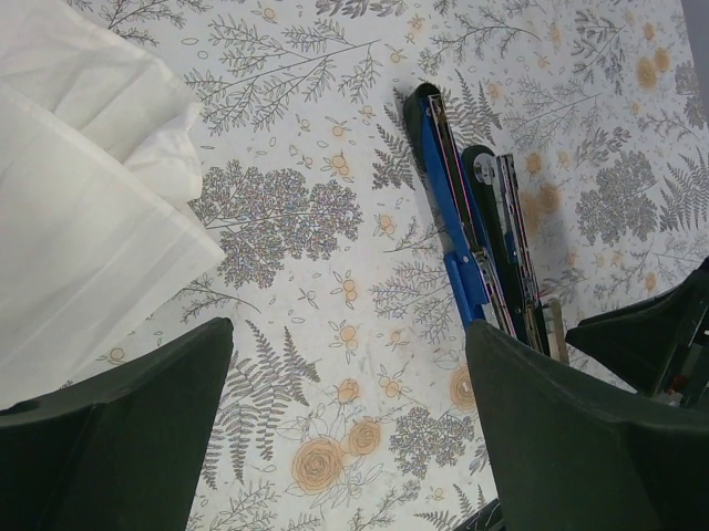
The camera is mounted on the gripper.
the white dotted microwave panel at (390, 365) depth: not found
